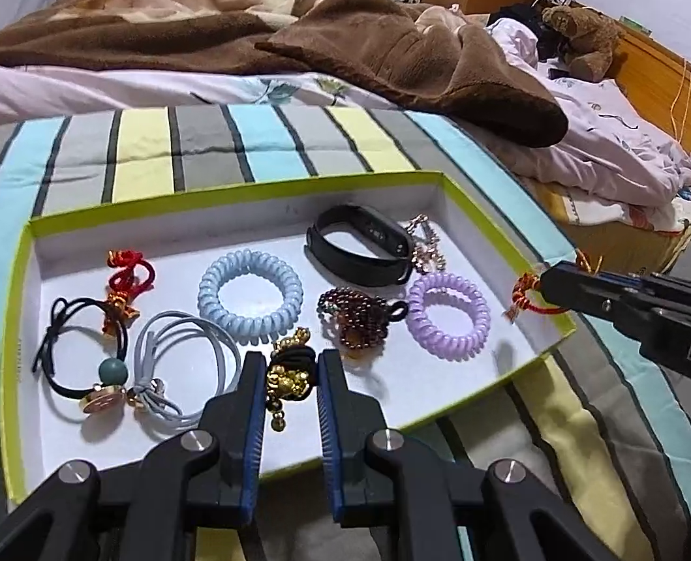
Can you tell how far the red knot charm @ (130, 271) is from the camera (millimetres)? about 183 millimeters
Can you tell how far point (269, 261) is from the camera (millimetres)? about 216 millimeters
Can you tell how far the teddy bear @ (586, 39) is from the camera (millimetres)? about 1102 millimeters
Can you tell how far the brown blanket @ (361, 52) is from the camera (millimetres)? about 605 millimeters
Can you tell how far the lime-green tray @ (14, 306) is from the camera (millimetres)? about 134 millimeters
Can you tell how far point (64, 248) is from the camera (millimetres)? about 180 millimeters
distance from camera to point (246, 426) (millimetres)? about 87 millimeters
